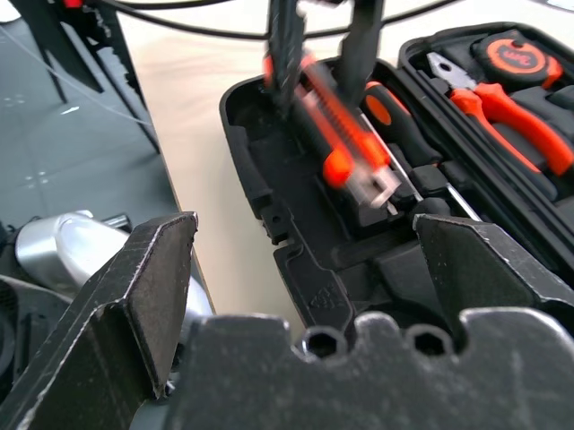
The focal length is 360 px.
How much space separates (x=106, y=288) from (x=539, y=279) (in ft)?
0.246

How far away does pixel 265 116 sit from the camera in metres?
0.270

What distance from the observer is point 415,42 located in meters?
0.293

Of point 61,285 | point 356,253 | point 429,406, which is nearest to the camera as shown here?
point 429,406

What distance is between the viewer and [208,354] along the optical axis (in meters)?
0.047

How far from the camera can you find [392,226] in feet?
0.702

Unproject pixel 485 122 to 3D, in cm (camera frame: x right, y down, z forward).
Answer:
(13.6, -6.1, 24.1)

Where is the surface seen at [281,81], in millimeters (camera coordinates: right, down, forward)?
(-2, -71, 192)

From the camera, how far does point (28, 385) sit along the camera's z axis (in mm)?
49

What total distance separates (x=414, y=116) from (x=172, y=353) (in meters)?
0.234

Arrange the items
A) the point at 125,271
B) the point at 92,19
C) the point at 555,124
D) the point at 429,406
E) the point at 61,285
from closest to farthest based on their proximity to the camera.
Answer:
the point at 429,406, the point at 125,271, the point at 555,124, the point at 61,285, the point at 92,19

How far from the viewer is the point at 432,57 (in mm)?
286

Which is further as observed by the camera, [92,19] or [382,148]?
[92,19]

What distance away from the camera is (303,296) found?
6.94 inches

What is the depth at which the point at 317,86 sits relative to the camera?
216 mm

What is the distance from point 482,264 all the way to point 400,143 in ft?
0.598

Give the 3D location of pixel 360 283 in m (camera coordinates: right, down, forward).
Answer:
(0.041, 0.038, 0.191)

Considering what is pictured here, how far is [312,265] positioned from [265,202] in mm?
48

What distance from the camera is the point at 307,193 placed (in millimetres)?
231

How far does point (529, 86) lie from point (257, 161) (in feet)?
0.712

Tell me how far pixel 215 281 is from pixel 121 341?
0.491 feet

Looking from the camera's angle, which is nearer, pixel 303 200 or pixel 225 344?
pixel 225 344

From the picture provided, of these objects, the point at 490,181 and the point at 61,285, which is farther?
the point at 61,285
